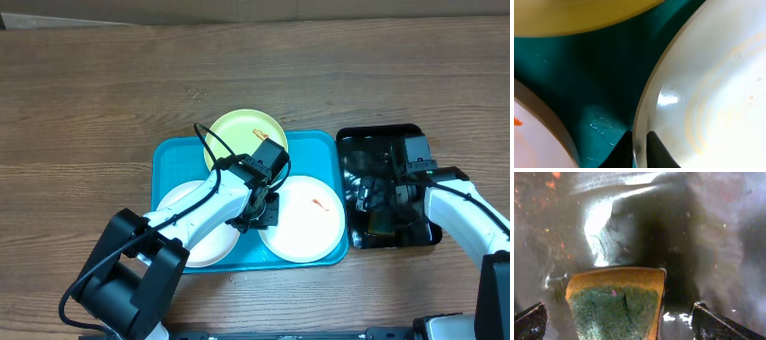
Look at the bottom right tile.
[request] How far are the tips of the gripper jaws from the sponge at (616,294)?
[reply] 1.9 centimeters.
